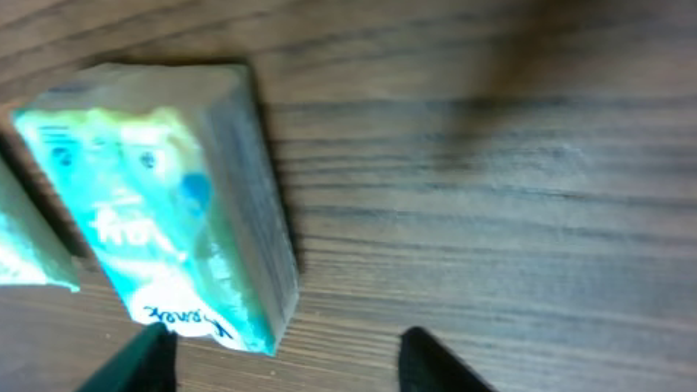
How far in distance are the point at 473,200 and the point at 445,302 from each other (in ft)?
0.124

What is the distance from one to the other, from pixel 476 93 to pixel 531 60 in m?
0.012

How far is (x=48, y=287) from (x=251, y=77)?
159mm

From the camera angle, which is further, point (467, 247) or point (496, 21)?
point (467, 247)

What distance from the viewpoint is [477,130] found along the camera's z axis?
0.101 metres

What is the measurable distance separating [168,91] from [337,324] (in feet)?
0.310

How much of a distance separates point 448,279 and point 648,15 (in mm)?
75

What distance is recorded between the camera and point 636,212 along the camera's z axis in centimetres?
10.4

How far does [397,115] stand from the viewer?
10.3cm

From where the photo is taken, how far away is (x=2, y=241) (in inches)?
5.56

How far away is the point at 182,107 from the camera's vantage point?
0.089 m

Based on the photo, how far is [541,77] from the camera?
91 mm

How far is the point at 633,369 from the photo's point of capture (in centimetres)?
13.3

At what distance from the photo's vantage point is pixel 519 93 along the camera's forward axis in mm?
93

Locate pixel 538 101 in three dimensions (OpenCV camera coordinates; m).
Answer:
(0.036, -0.018, 0.094)

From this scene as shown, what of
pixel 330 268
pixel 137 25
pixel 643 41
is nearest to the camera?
pixel 643 41

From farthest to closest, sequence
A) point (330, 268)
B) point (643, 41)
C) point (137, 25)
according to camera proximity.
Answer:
point (330, 268)
point (137, 25)
point (643, 41)

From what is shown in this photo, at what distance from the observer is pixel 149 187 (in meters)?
0.094

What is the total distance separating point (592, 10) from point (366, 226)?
69 millimetres

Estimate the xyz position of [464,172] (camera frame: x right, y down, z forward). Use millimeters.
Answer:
(25, -5, 108)

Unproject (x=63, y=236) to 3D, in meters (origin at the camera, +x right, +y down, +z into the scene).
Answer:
(-0.107, 0.016, 0.167)

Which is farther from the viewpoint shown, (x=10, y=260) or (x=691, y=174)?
(x=10, y=260)
